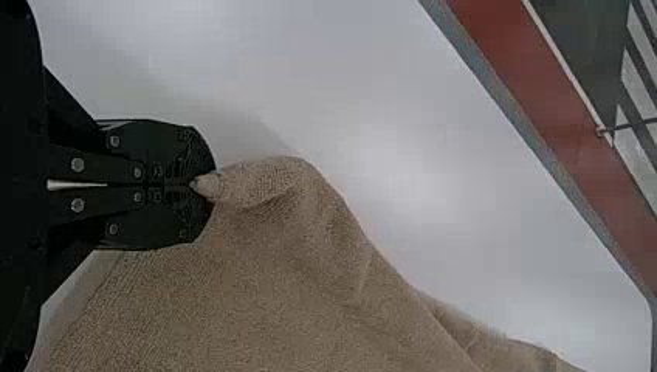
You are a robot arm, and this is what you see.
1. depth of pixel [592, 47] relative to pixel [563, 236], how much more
Around 2.62 m deeper.
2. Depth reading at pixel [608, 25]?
Looks like 3.51 m.
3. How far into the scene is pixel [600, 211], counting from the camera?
Pixel [600, 211] sits about 2.69 m away.
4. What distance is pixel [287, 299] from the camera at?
It's roughly 0.27 m from the lens.
